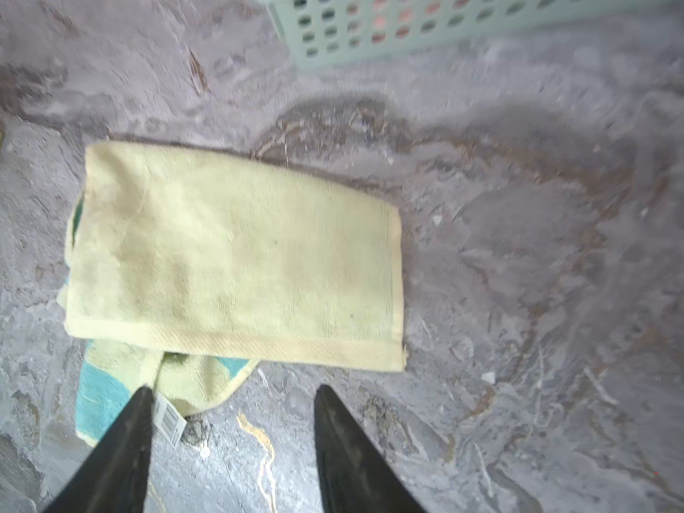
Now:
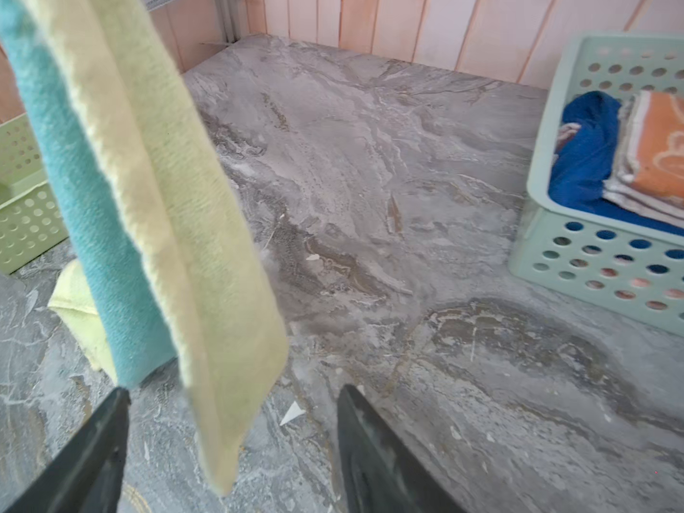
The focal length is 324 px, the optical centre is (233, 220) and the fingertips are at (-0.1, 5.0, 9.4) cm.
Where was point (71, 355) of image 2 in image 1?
[2, 379]
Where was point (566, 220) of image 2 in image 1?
[292, 2]
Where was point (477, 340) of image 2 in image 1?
[289, 155]
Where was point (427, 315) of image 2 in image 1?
[248, 157]
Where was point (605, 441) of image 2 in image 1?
[390, 182]
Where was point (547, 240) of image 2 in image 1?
[295, 28]
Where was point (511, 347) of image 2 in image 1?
[315, 145]
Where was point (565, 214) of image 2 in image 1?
out of view
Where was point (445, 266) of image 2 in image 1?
[251, 99]
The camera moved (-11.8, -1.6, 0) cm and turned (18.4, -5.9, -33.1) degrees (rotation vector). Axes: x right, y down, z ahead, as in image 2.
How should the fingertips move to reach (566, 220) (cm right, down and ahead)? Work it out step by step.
Same point in image 1: (292, 2)
Lens distortion: small
Corrected for the turn = (292, 2) rotated by (-18.4, 5.9, 33.1) degrees = (390, 187)
Shift in x = 390 - 566 = -176 px
Pixels from centre = 390 - 233 = 157 px
Depth = (focal length · move right - pixels from centre · move ahead) / shift = (324 · (-11.8) - 157 · 0) / (-176) = (-3823.2 - 0) / (-176) = -3823.2 / (-176) = 21.7 cm
Right of the camera ≈ 22.5 cm
Down from the camera ≈ 0.1 cm
Offset = (right, down, depth) - fingertips = (22.5, 0.1, 21.7) - (-0.1, 5.0, 9.4) = (22.6, -4.9, 12.3) cm
Between the fingers? no
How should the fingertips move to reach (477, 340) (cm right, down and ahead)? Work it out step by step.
Same point in image 1: (289, 155)
Lens distortion: small
Corrected for the turn = (289, 155) rotated by (-18.4, 5.9, 33.1) degrees = (320, 306)
Shift in x = 320 - 477 = -157 px
Pixels from centre = 320 - 233 = 87 px
Depth = (focal length · move right - pixels from centre · move ahead) / shift = (324 · (-11.8) - 87 · 0) / (-157) = (-3823.2 - 0) / (-157) = -3823.2 / (-157) = 24.4 cm
Right of the camera ≈ 18.6 cm
Down from the camera ≈ 8.5 cm
Offset = (right, down, depth) - fingertips = (18.6, 8.5, 24.4) - (-0.1, 5.0, 9.4) = (18.7, 3.5, 15.0) cm
Between the fingers? no
